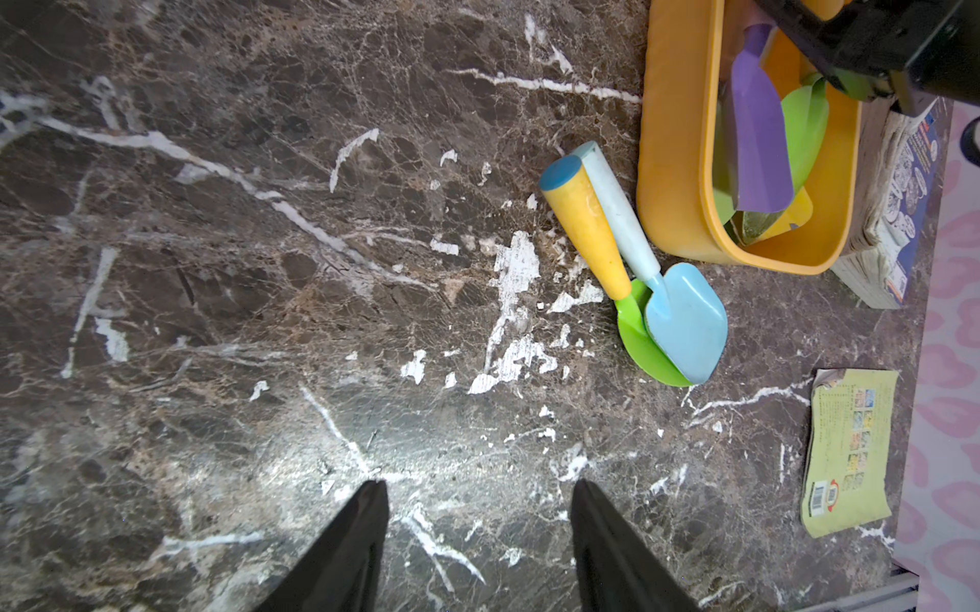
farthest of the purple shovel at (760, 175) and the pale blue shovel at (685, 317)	The pale blue shovel.
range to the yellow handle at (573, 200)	188mm.
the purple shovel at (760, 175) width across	36mm.
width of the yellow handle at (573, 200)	23mm.
